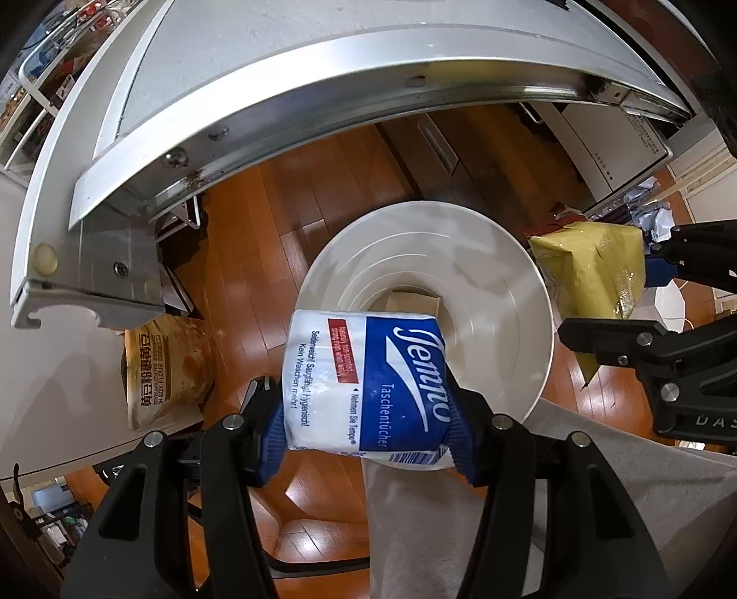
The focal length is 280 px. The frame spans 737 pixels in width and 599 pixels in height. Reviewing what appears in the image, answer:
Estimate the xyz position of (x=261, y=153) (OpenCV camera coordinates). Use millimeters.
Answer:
(-30, -42, 69)

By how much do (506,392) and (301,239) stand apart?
677mm

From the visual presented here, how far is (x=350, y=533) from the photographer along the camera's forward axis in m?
0.66

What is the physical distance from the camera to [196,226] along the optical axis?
0.72 meters

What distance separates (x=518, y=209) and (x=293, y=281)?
0.60m

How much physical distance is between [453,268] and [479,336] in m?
0.11

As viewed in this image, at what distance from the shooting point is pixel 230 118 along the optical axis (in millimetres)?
45

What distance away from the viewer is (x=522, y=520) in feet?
0.13

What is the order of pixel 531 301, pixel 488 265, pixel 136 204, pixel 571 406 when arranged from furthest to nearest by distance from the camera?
pixel 571 406 → pixel 488 265 → pixel 531 301 → pixel 136 204

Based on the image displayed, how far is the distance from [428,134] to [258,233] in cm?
55.4

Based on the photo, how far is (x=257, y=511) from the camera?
2.213ft

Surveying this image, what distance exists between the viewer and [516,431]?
0.225 ft

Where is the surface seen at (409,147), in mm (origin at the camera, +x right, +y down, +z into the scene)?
(116, -410, 670)

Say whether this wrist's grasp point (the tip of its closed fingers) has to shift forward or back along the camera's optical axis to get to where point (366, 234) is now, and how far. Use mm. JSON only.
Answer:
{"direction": "forward", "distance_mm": 167}

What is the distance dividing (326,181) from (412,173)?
0.27m

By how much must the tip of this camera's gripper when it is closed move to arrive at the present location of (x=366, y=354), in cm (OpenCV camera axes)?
(0.0, -1.6, -3.4)

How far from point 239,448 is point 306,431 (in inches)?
0.97

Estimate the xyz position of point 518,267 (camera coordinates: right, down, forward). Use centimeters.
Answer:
(17.4, -3.9, 28.7)

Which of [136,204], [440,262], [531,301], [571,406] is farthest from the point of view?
[571,406]

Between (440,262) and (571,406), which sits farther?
(571,406)

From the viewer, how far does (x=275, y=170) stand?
0.83 metres

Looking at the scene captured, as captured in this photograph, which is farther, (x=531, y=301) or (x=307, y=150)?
(x=307, y=150)

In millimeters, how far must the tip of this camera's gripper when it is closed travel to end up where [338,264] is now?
186

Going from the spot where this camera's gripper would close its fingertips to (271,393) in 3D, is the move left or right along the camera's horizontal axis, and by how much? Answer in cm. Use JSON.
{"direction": "left", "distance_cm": 3.2}

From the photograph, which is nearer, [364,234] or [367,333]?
[367,333]

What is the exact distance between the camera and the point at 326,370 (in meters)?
0.09

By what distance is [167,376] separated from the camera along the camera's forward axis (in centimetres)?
51.0
